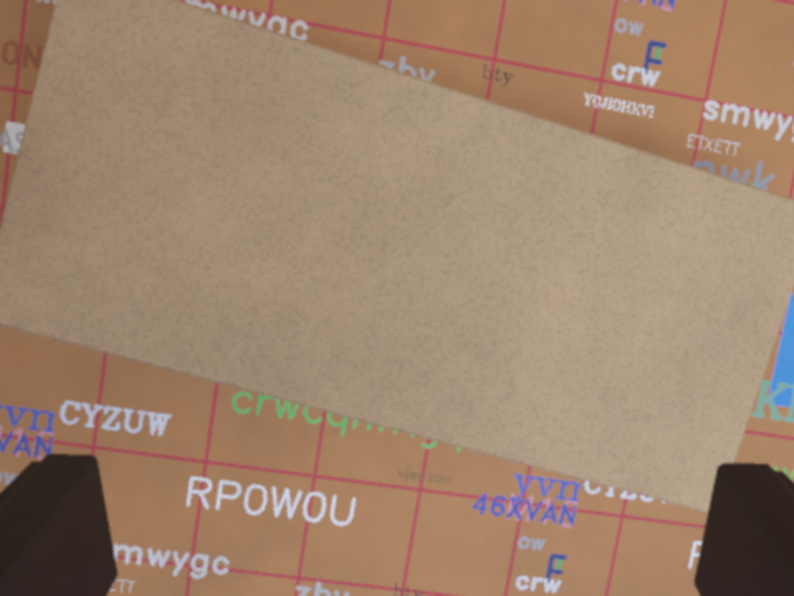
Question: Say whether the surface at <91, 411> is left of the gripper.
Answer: yes

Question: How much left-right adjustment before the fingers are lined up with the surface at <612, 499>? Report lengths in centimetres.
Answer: right by 7.7 cm

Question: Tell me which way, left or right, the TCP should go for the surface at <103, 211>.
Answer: left

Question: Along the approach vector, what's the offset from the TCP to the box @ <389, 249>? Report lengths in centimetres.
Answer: 10.8 cm

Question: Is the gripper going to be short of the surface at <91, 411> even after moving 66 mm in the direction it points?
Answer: yes

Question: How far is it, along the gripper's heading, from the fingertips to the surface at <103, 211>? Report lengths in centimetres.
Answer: 10.4 cm

